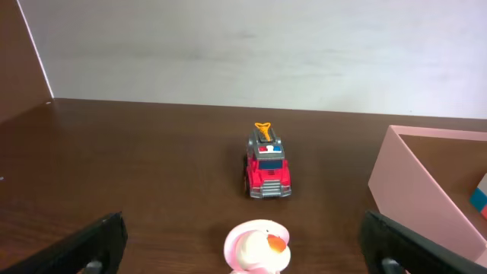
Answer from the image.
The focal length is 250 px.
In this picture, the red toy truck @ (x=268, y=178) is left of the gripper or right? right
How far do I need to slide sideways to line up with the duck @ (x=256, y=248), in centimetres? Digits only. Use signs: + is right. 1.1
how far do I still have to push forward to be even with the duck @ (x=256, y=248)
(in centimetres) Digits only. 8.8
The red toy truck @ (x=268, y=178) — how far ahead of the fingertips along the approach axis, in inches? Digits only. 8.1
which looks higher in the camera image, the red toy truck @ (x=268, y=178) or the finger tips the red toy truck @ (x=268, y=178)
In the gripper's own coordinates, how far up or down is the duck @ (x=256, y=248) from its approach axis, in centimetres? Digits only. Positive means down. 11.9
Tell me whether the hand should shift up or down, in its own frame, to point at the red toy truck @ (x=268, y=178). down
